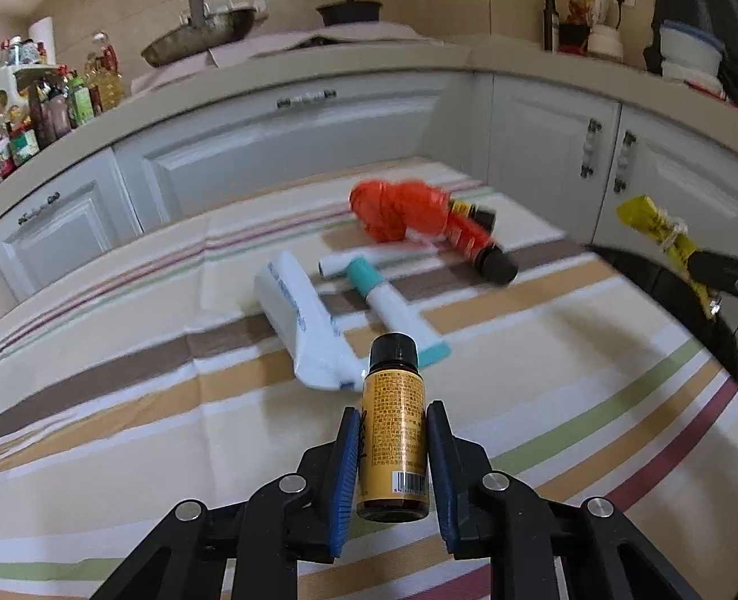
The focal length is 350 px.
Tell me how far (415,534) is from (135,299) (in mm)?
278

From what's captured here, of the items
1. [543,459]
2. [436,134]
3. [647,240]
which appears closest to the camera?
[543,459]

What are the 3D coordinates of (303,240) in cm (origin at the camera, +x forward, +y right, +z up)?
(28.8, -5.5, 5.0)

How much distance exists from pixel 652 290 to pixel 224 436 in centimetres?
50.1

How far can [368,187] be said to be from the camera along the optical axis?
26.0cm

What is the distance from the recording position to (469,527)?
2.39 inches

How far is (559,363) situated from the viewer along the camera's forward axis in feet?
0.534

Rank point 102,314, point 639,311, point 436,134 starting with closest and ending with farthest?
1. point 639,311
2. point 102,314
3. point 436,134

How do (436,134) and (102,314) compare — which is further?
(436,134)

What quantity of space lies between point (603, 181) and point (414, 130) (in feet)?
1.433

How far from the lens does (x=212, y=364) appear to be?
0.612 feet

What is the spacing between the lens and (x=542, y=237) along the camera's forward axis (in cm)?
26.3

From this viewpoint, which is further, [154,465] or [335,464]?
[154,465]

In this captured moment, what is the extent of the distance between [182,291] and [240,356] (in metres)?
0.106

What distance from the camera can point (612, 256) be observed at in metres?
0.369

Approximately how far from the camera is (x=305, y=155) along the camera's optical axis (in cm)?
68.2

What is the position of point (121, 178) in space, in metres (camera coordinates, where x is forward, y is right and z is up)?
(0.524, -0.485, 0.248)

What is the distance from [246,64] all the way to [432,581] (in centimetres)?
72.3

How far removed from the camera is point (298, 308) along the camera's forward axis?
17.2 centimetres

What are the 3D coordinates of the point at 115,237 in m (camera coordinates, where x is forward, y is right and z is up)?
(0.575, -0.529, 0.141)

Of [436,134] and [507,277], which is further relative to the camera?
[436,134]

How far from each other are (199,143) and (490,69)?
635 mm

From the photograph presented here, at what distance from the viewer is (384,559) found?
4.00 inches
